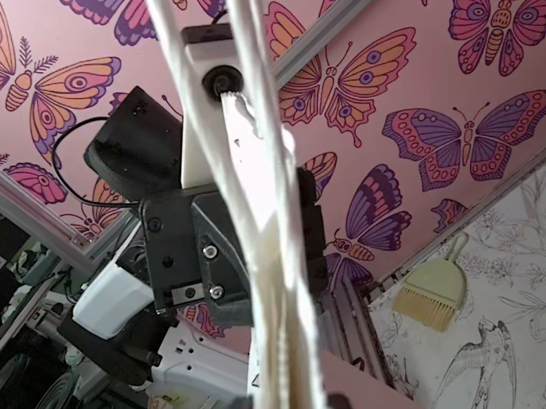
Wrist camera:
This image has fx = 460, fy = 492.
Operator: How far is it from the hand brush at [432, 290] over to pixel [509, 318]? Use inches. Round it. Answer in JSON.
Robot: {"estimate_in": 6}
Operator: Tell me if pixel [189, 232] is nearer to the camera than 20 inches. Answer in JSON.
Robot: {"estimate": true}
Operator: Depth difference? pixel [25, 23] vs. pixel [166, 166]. Use inches. Round it. Answer in JSON.
Robot: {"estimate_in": 14}
Operator: In this picture, how far from the camera is pixel [189, 226]? Use inches. Round it. Answer in JSON.
Robot: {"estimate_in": 10}
Operator: So how far is pixel [166, 166] from pixel [275, 363]? Use inches. Round it. Answer in JSON.
Robot: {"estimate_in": 9}
